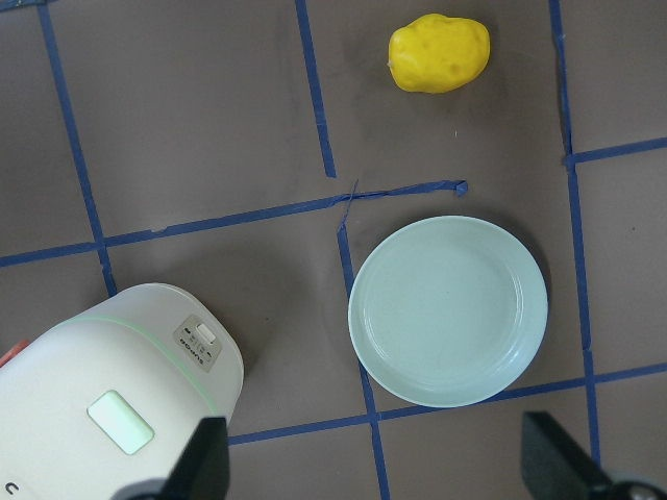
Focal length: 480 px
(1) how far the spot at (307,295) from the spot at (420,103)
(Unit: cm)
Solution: 22 cm
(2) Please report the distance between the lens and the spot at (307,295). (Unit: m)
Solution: 0.50 m
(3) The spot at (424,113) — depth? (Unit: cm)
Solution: 47 cm
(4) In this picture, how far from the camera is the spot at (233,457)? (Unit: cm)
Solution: 53 cm
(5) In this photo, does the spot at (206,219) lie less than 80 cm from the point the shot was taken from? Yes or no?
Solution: Yes
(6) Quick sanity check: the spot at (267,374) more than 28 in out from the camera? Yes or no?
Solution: No
